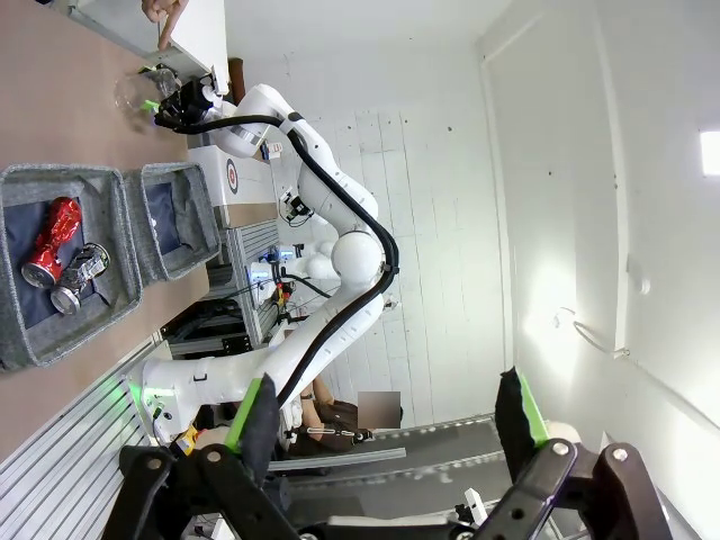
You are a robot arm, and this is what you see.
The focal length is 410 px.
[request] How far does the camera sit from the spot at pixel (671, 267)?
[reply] Around 1.58 m.
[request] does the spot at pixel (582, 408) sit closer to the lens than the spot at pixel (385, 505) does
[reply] Yes.
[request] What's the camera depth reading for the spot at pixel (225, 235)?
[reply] Around 1.95 m.
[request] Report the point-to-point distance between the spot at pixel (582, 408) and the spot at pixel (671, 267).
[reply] Around 1.41 m.
